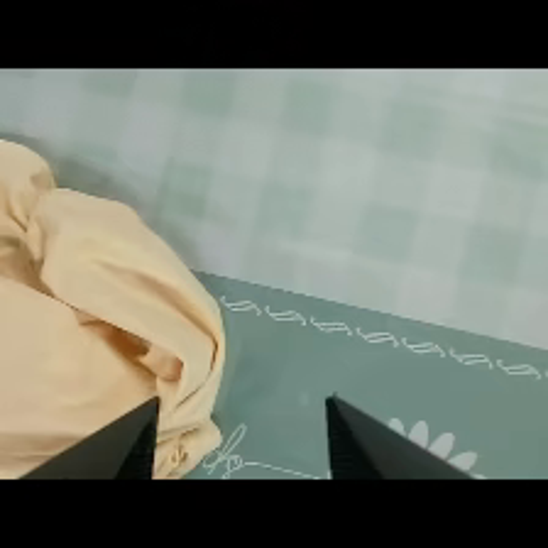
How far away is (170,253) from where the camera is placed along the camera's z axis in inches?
15.14

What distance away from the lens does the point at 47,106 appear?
1.463 ft

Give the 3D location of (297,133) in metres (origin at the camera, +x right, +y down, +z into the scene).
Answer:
(0.045, -0.131, 0.426)

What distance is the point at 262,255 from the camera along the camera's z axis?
0.428m

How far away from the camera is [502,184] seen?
41.1cm

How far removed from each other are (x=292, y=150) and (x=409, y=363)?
183 mm

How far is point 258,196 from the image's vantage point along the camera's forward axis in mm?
429

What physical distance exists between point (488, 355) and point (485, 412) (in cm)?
4.1

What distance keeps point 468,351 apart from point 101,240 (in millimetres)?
273

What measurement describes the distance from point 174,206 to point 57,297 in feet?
0.384

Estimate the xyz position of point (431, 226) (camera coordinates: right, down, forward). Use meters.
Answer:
(0.144, -0.059, 0.415)

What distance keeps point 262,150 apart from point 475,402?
24.6 cm

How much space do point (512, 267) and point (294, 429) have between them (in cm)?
19.9

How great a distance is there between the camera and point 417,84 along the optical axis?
41.7 centimetres

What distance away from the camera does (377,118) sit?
1.377ft

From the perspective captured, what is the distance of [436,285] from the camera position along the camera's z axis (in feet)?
1.361

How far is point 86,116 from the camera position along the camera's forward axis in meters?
0.443

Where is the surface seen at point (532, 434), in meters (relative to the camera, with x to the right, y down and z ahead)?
(0.214, 0.094, 0.410)
